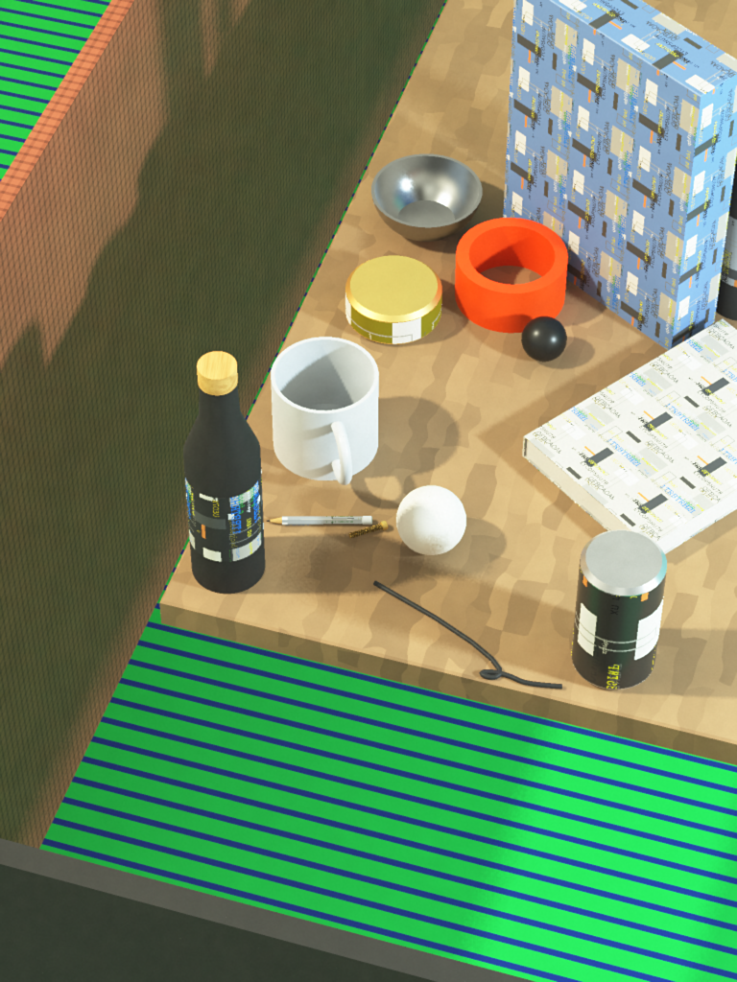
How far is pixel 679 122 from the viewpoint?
7.167 feet

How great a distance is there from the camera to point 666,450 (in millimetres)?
2248

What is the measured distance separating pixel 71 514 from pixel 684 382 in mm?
695

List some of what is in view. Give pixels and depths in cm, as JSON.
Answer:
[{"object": "mug", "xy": [324, 409], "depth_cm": 230.9}, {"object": "pencil", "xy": [323, 520], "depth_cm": 222.0}]

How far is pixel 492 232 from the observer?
7.879 ft

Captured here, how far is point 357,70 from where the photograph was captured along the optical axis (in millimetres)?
3412

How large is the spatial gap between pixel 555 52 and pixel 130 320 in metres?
0.65

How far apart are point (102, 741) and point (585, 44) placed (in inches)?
41.92

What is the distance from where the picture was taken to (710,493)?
221.5cm

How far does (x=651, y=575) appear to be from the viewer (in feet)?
6.65

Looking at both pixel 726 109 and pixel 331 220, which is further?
pixel 331 220

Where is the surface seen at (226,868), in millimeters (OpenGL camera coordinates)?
(-148, -395, -2822)

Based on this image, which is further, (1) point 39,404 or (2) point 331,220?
(2) point 331,220

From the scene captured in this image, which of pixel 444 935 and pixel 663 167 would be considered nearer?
pixel 663 167

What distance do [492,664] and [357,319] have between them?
387 millimetres

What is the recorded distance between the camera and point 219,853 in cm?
283.5

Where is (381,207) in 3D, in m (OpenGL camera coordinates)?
(0.012, 0.256, -2.429)

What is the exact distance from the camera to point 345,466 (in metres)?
2.20
